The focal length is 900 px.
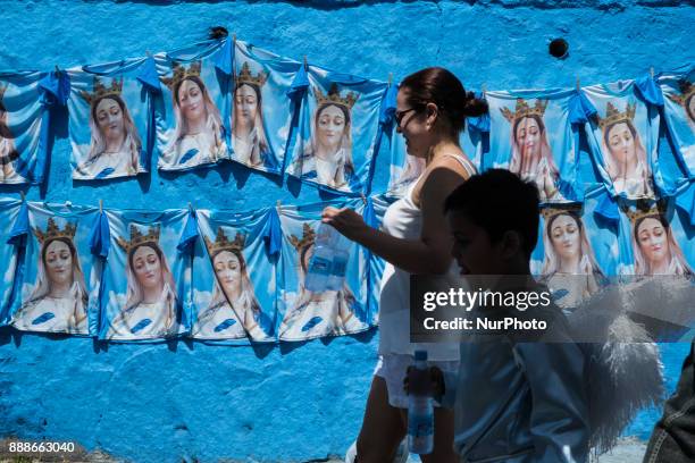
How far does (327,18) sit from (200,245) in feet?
4.82

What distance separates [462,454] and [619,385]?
44cm

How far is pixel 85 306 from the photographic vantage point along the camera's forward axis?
5070 mm

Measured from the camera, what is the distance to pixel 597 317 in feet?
6.91

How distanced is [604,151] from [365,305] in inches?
63.0

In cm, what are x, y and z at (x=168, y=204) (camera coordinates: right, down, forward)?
(-101, -15, 508)

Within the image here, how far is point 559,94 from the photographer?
5.05 meters

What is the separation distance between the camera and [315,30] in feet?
16.6

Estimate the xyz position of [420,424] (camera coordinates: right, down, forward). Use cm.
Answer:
(22, 59, 273)

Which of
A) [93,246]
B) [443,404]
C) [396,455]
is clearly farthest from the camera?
[93,246]

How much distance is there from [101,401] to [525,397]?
3533 millimetres

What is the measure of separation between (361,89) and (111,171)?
1479 mm

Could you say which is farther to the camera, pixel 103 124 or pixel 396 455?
pixel 103 124

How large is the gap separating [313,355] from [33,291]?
5.31 feet

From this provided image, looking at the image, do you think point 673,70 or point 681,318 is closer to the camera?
point 681,318

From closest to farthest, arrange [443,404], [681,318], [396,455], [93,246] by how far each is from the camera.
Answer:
[681,318], [443,404], [396,455], [93,246]

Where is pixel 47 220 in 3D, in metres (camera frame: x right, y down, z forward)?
(-1.69, -0.06, 5.07)

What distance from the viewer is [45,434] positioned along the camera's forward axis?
16.7ft

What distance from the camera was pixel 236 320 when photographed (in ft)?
16.5

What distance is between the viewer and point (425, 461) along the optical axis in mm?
2955

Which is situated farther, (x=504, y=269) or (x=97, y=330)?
(x=97, y=330)

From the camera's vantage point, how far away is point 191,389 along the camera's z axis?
5.07 m

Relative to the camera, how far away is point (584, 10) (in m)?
5.12
